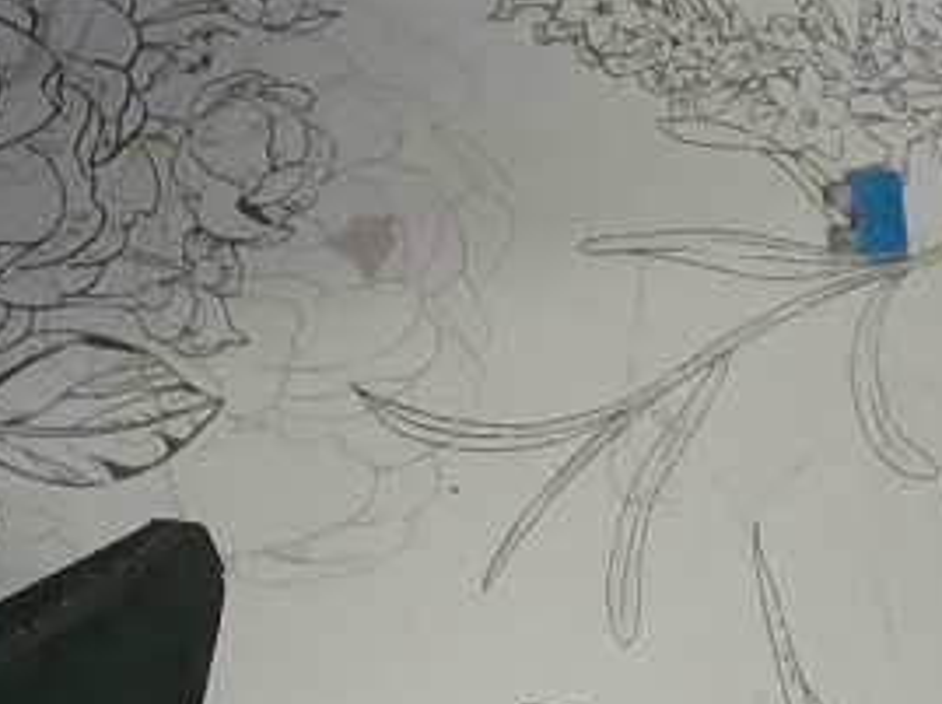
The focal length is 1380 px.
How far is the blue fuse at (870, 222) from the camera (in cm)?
31.4
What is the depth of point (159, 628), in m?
0.133
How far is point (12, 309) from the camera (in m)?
0.237
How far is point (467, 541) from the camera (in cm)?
27.3
